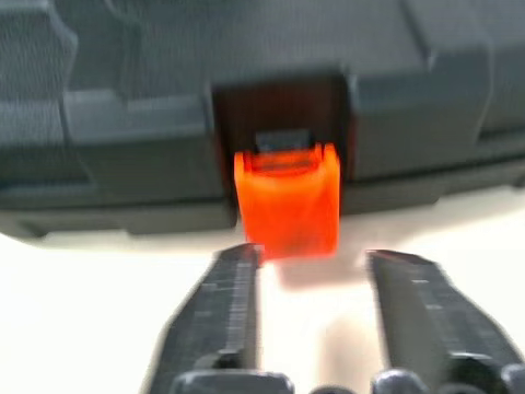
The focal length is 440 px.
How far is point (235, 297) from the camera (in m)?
0.076
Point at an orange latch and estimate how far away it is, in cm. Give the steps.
Location: (287, 188)
Opposite edges: (239, 205), (339, 198)
Apparent size = sqrt((339 - 239)**2 + (205 - 198)**2) = 100 px
True size ~ 2.7 cm
Distance = focal length * true size / apparent size = 440 * 2.7 / 100 = 11.9 cm
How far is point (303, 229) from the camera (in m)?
0.124
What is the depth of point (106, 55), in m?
0.111
